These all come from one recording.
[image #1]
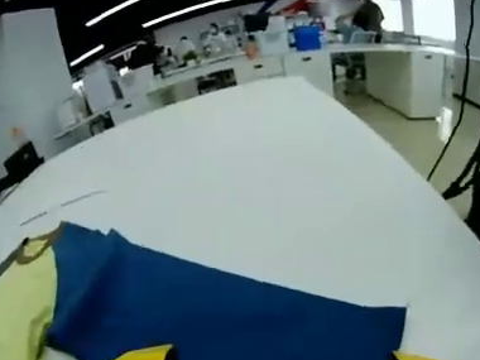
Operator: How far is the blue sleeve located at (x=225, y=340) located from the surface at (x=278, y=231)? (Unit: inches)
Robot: 4.3 in.
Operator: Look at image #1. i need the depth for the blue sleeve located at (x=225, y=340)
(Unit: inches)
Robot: 5.8 in.
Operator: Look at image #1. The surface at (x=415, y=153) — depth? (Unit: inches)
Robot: 68.8 in.
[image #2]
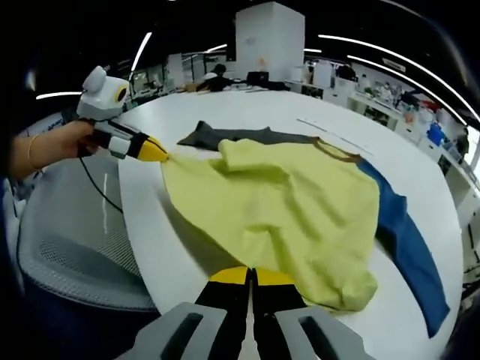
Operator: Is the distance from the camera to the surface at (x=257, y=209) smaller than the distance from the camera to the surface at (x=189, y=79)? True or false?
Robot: True.
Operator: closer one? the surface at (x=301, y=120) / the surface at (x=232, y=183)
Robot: The surface at (x=232, y=183).
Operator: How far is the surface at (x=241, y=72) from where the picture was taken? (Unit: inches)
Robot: 103.9 in.
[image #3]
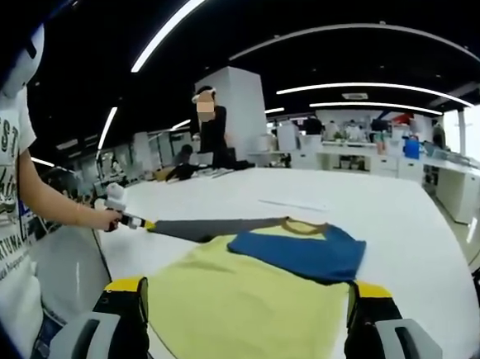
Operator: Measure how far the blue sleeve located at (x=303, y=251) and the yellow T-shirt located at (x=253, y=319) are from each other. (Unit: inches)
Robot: 7.2 in.
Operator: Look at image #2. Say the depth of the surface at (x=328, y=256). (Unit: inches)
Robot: 6.4 in.
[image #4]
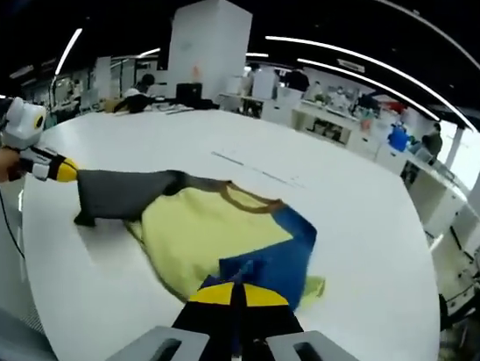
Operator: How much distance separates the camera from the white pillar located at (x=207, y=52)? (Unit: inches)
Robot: 95.3 in.
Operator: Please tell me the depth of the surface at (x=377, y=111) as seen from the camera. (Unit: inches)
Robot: 175.8 in.
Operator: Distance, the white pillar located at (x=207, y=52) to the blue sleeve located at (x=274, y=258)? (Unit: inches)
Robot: 122.9 in.
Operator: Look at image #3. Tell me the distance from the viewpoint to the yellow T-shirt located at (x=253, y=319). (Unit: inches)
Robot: 7.6 in.
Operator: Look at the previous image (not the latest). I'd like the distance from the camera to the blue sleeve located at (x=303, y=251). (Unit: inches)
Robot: 12.8 in.
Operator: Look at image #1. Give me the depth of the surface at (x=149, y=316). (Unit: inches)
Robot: 7.0 in.
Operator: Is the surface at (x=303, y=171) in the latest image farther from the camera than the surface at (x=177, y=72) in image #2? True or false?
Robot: False.
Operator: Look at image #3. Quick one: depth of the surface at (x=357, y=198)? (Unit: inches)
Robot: 21.3 in.
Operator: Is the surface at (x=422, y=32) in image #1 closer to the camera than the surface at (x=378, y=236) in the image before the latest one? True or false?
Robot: False.
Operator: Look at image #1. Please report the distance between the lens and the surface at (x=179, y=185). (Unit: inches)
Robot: 14.4 in.
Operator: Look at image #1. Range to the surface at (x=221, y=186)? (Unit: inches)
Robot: 12.9 in.
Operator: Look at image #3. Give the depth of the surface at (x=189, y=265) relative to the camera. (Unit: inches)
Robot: 13.3 in.
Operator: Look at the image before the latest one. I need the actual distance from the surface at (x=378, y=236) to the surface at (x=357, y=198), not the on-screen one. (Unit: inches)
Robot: 10.9 in.
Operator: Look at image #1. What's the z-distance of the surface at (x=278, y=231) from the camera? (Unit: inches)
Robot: 9.1 in.
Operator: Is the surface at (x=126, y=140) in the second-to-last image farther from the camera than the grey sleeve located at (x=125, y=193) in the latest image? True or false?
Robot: True.
